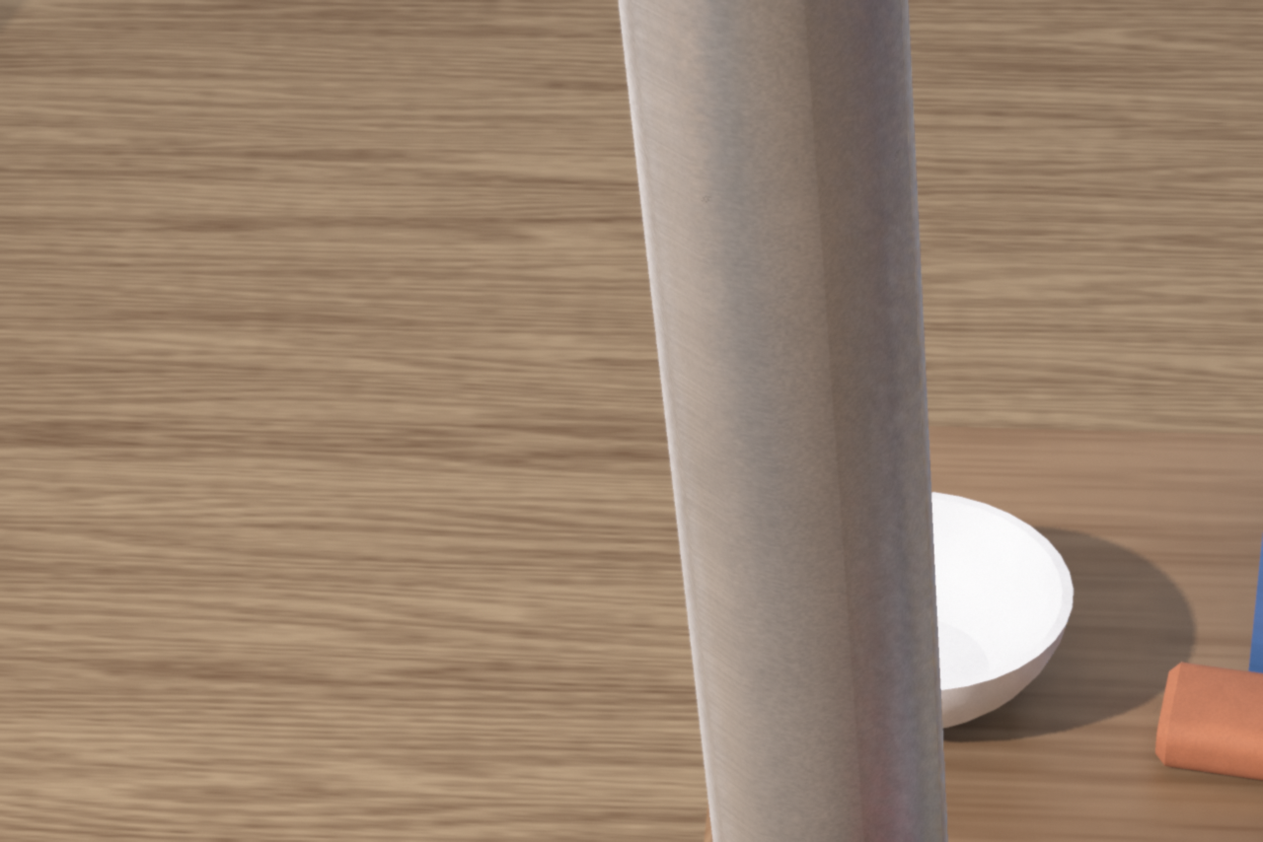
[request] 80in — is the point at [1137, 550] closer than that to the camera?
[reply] Yes.
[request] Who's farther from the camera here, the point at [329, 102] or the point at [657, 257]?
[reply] The point at [329, 102].
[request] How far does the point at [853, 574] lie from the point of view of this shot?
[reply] About 22.2in.
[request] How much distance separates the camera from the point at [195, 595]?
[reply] About 82.9in.
